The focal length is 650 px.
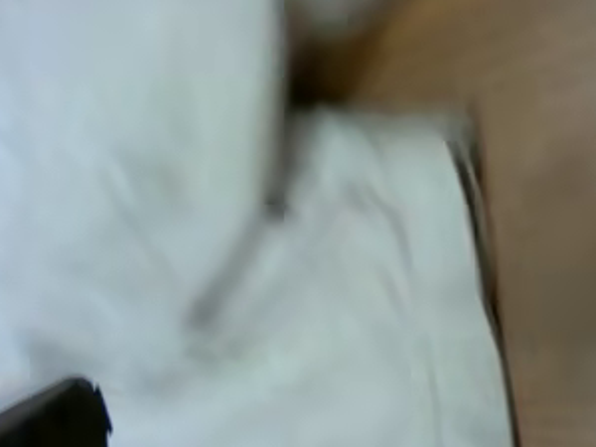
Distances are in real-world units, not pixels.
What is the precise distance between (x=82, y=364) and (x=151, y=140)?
131 millimetres

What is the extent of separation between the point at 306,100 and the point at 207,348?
123 mm

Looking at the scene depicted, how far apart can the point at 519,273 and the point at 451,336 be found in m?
0.04

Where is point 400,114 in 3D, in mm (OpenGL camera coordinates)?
(37, 39, -226)

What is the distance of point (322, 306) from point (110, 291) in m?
0.11

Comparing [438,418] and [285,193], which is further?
[285,193]

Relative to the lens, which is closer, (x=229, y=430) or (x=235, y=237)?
(x=235, y=237)

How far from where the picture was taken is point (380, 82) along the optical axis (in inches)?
9.03

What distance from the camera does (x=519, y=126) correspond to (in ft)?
0.65

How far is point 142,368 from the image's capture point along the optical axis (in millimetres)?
326

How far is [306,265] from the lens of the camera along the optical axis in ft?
0.87

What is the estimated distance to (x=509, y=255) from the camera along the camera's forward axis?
0.678 ft

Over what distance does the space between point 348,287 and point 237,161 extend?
65 mm

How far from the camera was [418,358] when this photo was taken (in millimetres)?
237

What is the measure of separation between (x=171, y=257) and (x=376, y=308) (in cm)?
9.4

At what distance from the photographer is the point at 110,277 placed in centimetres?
31.0

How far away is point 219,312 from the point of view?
29.2cm

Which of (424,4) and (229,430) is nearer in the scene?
(424,4)

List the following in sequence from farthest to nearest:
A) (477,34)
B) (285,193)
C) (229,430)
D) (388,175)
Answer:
(229,430)
(285,193)
(388,175)
(477,34)

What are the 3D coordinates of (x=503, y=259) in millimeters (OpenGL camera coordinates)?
(69, -12, -208)

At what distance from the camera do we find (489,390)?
22.0cm

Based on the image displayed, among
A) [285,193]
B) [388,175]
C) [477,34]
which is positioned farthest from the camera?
[285,193]

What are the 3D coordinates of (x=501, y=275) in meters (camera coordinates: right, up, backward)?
(0.068, -0.017, -0.210)
